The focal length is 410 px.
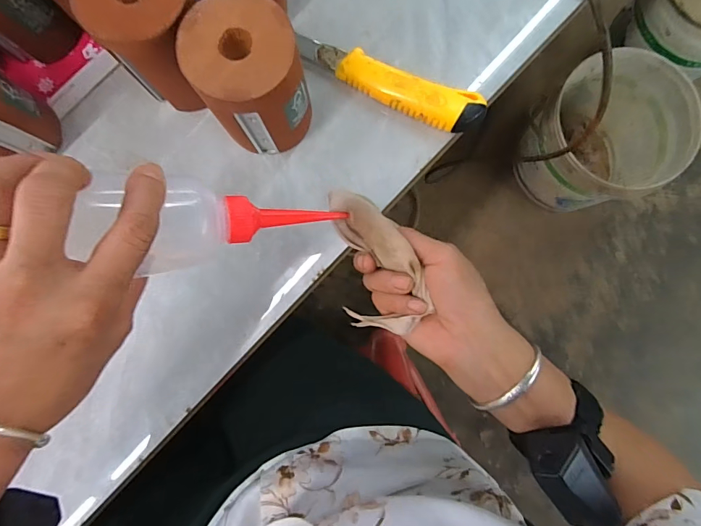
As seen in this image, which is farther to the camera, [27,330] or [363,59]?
[363,59]

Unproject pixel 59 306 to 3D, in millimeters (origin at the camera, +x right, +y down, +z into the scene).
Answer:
(-122, 18, 174)

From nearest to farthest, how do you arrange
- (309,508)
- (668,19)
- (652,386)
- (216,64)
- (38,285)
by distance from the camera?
(38,285) → (216,64) → (309,508) → (668,19) → (652,386)

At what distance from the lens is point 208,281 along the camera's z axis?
1.177ft

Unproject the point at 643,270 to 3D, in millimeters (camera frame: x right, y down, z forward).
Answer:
(819, 21, 1108)

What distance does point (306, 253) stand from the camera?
14.23 inches

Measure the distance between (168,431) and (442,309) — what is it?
255 mm

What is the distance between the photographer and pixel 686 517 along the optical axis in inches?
9.41

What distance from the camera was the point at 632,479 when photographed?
0.264 metres

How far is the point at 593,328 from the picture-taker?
108.6cm

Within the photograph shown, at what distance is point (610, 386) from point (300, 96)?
1158 millimetres

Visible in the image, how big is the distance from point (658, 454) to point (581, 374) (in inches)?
35.66

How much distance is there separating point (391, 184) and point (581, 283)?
3.135ft

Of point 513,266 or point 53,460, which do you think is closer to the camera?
point 53,460

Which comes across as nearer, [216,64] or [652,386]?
[216,64]

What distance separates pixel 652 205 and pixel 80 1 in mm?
1329

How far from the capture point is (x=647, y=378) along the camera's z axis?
3.598 ft

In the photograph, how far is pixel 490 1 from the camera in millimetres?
377

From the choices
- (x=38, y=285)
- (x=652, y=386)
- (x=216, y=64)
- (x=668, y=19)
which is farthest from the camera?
(x=652, y=386)

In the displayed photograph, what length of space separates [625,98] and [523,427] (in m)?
1.056

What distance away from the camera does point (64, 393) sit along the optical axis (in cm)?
19.3

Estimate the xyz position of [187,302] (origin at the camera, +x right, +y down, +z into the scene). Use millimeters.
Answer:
(-141, 34, 356)

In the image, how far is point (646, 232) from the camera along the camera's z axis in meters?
1.105
